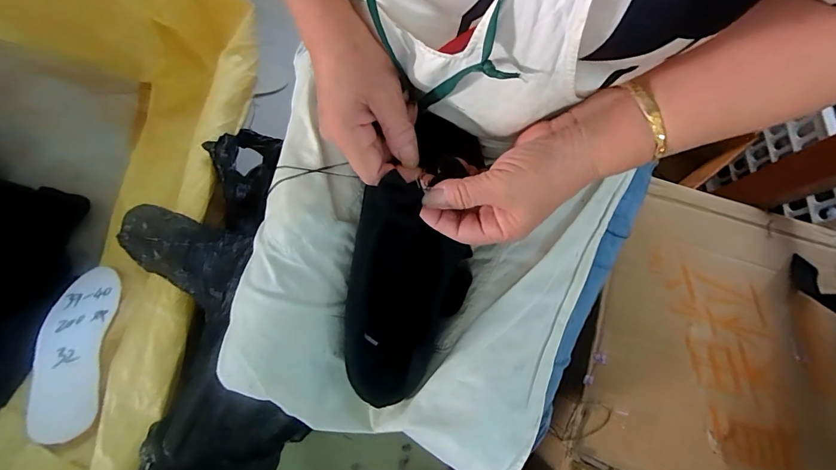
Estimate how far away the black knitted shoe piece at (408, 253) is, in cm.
34.9
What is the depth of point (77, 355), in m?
0.628
